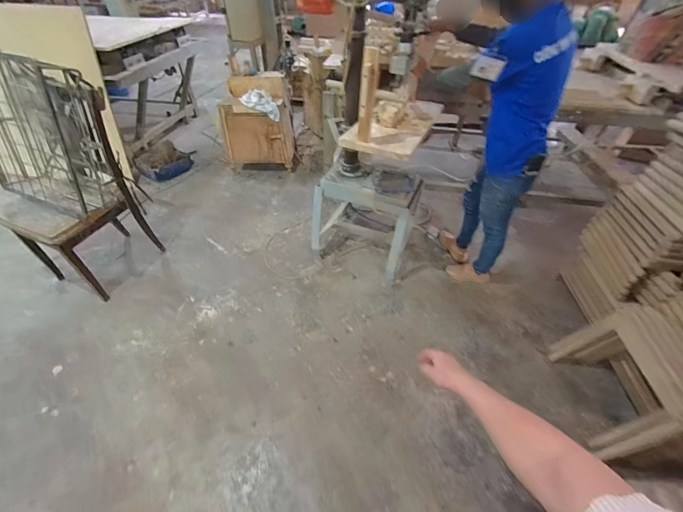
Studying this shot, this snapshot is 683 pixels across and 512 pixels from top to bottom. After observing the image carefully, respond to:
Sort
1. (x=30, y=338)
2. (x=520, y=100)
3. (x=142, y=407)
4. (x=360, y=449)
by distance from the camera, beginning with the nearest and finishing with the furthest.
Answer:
(x=520, y=100) < (x=360, y=449) < (x=142, y=407) < (x=30, y=338)

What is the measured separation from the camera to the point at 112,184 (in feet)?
5.213

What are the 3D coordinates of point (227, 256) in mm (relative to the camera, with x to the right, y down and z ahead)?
(-750, 5, 1980)

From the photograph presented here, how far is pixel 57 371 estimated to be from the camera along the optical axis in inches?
57.08

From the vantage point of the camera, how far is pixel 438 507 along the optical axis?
1088 millimetres

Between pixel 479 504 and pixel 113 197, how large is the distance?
2.112 metres

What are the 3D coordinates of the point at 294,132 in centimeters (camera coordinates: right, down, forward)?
(-41.3, -108.4, 266.1)

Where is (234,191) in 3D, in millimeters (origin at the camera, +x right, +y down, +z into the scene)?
(-876, -528, 2481)

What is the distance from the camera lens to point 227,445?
1.233 metres

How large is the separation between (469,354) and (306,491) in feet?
3.097

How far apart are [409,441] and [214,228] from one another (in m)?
1.786

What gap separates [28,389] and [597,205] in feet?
10.508

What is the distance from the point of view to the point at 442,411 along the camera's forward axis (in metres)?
1.314

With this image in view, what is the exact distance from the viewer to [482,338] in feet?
5.082

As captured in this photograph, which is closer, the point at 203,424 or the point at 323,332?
the point at 203,424

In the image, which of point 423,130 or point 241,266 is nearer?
point 423,130

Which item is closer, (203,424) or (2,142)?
(203,424)

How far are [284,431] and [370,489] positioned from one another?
39.6 centimetres

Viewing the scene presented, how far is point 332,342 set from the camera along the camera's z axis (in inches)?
61.08

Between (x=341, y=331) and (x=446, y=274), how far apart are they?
767 millimetres

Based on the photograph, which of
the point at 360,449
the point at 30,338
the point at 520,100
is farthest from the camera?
the point at 30,338

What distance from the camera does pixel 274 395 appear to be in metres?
1.384

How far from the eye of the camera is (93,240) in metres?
2.011
